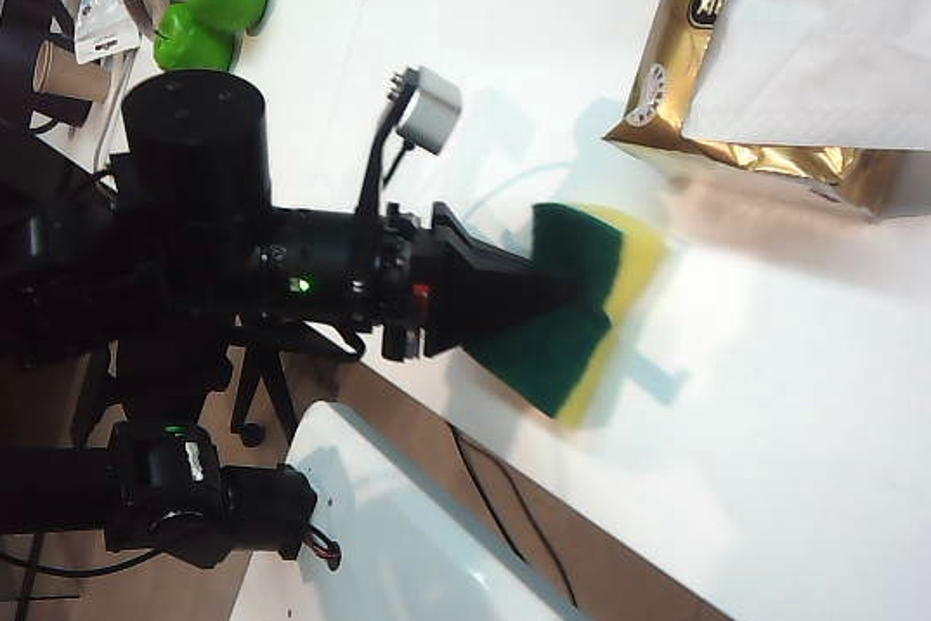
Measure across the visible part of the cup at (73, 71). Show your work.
Real span ≈ 12.3 cm
Edge pixels: (34, 66), (110, 77)
Span in the image = sqrt((110 - 34)^2 + (77 - 66)^2) = 77 px
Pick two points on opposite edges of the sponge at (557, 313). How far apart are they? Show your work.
Real span ≈ 10.4 cm
Edge pixels: (518, 392), (610, 209)
Span in the image = sqrt((610 - 518)^2 + (392 - 209)^2) = 205 px
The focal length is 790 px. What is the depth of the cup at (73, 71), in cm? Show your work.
Depth = focal length * real span / span in the image = 790 * 12.3 / 77 = 126.2 cm
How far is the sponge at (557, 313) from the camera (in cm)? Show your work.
Depth = focal length * real span / span in the image = 790 * 10.4 / 205 = 40.1 cm
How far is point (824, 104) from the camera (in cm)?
26.3
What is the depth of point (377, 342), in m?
0.56
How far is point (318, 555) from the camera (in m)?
0.56
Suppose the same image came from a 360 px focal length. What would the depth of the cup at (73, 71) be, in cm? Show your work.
Depth = focal length * real span / span in the image = 360 * 12.3 / 77 = 57.5 cm
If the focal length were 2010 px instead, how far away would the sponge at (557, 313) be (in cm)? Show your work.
Depth = focal length * real span / span in the image = 2010 * 10.4 / 205 = 102.0 cm
